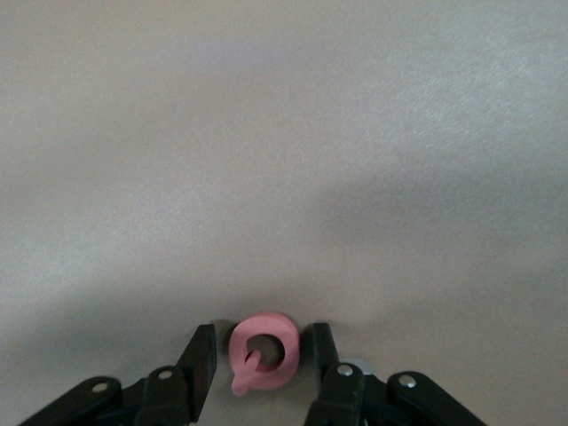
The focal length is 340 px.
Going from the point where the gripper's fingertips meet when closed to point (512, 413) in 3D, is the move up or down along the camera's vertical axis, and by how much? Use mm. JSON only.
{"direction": "down", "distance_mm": 27}

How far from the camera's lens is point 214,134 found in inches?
6.27

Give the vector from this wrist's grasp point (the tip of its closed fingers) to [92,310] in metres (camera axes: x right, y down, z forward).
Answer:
(-0.083, -0.013, 0.002)

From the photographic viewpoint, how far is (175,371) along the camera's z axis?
0.379 ft

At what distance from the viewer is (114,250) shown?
16.4 centimetres

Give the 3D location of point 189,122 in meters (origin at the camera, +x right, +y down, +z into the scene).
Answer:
(-0.045, -0.043, 0.160)

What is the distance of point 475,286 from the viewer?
15.0 centimetres

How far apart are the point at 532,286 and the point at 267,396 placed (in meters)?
0.128

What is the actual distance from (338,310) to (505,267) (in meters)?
0.075

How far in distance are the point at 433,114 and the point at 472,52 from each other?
0.104 feet

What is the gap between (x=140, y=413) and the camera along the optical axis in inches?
3.49

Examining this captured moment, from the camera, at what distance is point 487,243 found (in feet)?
0.490

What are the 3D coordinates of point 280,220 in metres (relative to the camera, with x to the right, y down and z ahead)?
(-0.003, 0.003, 0.157)

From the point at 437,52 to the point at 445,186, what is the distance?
0.060 m

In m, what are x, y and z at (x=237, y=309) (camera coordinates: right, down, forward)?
(-0.023, 0.044, 0.159)

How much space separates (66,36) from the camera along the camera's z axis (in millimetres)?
166

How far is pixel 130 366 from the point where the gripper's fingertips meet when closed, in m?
0.066

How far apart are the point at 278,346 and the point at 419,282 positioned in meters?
0.070

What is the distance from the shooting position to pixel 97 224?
165 millimetres

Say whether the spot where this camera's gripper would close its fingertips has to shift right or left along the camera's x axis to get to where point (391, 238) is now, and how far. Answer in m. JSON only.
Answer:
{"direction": "right", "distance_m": 0.058}

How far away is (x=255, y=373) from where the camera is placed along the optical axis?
0.489 feet

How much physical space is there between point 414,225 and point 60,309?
17.3cm
